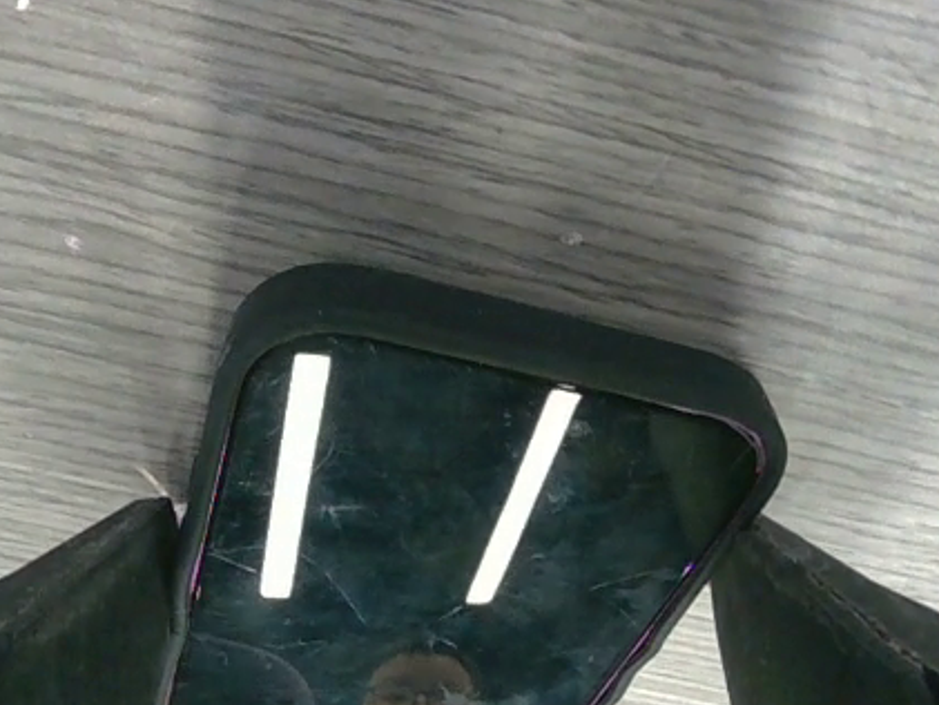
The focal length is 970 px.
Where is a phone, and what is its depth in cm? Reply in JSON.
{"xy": [489, 465], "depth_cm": 12.3}
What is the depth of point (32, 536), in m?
0.163
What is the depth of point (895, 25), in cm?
10.1
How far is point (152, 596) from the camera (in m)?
0.129
